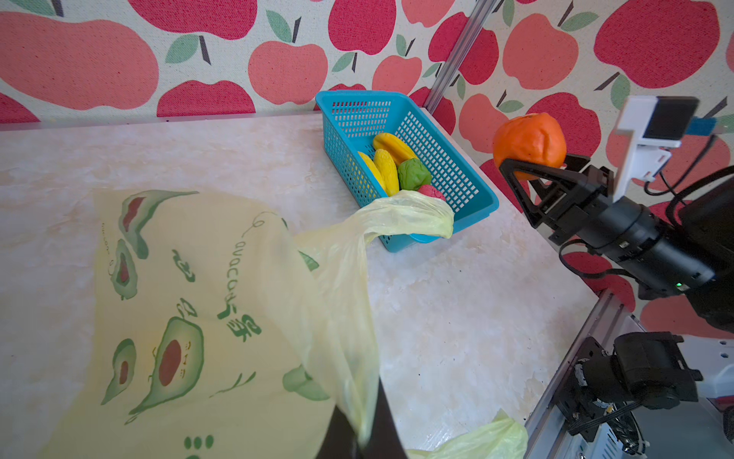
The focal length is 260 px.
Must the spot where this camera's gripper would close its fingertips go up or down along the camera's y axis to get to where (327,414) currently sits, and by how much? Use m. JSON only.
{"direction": "down", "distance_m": 0.086}

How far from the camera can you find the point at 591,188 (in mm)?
248

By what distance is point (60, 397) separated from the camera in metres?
0.24

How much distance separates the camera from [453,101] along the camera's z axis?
2.824 ft

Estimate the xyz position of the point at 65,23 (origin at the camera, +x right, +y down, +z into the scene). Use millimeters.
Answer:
(-404, -257, 349)

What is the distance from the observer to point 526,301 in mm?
529

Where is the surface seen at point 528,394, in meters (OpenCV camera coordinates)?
(0.267, 0.255, 0.413)

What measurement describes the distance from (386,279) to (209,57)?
1.619 ft

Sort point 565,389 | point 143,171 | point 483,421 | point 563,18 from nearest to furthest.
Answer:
point 483,421, point 143,171, point 565,389, point 563,18

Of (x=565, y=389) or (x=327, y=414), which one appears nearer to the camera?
(x=327, y=414)

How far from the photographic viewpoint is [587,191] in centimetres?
24.9

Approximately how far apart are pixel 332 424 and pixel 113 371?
0.31 m

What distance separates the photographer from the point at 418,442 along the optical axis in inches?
12.75

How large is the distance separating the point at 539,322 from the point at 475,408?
0.24m

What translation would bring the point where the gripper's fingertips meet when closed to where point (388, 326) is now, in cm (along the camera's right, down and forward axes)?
(4.0, 9.5, 30.0)

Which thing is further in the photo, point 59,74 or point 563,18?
point 563,18

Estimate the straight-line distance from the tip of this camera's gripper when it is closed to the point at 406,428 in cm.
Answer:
30.7

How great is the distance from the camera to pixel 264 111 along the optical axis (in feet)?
1.98

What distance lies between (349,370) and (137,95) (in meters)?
0.59

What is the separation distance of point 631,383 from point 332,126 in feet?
1.94

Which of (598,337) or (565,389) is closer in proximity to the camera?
(565,389)

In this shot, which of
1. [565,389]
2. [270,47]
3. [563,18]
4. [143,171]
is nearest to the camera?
[143,171]

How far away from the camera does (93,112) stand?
43.2cm

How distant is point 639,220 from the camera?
0.797 ft

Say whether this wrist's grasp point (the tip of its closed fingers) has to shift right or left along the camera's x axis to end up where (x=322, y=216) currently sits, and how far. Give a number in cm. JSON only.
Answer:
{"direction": "left", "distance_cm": 7.3}

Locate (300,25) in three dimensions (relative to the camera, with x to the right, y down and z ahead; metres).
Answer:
(-0.123, -0.374, 0.516)

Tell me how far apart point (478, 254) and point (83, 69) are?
2.462 feet
